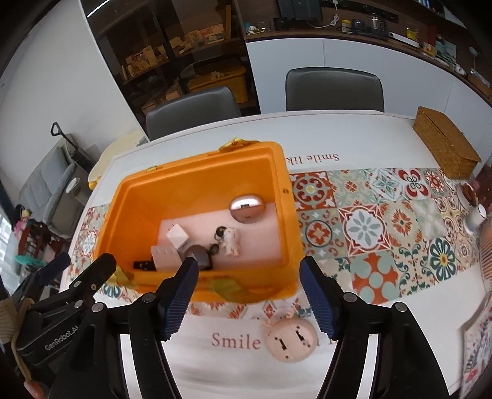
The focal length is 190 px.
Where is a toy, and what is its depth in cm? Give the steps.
Pixel: (229, 243)
Endpoints: (229, 255), (230, 228)
Size in the image = sqrt((230 - 229)**2 + (255 - 228)**2) = 27 px
Actual size ~ 4.5 cm
Depth = focal length * actual size / size in the image = 190 * 4.5 / 27 = 31.7 cm
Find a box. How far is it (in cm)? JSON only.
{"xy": [204, 183], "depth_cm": 30.5}
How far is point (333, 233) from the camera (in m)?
0.316
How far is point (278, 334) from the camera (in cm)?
21.5
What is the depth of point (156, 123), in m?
0.622
